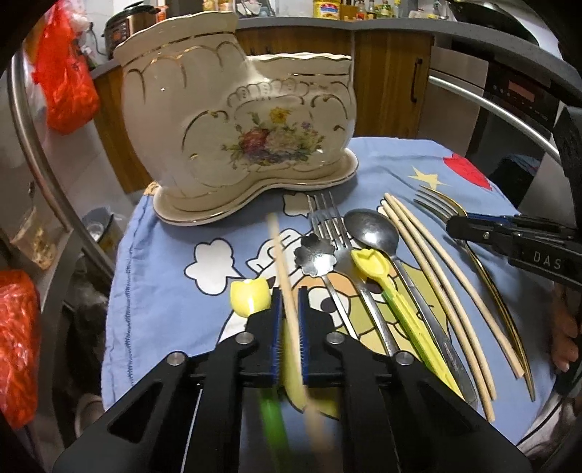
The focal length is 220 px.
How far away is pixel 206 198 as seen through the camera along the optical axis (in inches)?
5.77

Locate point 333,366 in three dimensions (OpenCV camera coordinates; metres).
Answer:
(0.014, 0.043, 0.067)

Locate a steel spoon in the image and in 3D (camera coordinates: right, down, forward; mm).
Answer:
(371,229), at (60, -8, 161)

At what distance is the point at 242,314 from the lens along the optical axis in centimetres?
12.1

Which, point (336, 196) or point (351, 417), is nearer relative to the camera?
point (351, 417)

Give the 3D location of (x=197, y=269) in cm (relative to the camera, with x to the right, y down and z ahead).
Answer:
(-6.4, 2.0, 14.4)

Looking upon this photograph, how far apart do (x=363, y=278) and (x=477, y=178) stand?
0.26 meters

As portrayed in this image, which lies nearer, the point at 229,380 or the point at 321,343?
the point at 229,380

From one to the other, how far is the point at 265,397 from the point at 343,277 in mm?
85

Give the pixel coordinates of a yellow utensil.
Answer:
(375,266)

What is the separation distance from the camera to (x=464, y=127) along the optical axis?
369 mm

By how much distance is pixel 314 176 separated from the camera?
170 millimetres

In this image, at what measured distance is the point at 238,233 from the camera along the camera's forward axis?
16.3 cm

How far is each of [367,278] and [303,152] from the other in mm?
95

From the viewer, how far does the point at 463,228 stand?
0.442ft

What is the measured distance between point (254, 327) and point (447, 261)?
143 mm

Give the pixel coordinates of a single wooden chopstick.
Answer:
(280, 255)

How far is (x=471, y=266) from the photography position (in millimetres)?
135

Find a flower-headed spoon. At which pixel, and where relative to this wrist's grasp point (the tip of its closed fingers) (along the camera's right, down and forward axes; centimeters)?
(314, 253), offset (1.5, -2.6, 1.9)

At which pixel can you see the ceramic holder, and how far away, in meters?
(236, 120), 0.114 meters

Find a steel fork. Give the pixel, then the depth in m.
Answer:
[327, 222], 0.169 m

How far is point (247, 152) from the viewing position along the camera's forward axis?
0.14 m

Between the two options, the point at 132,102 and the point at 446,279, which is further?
the point at 446,279
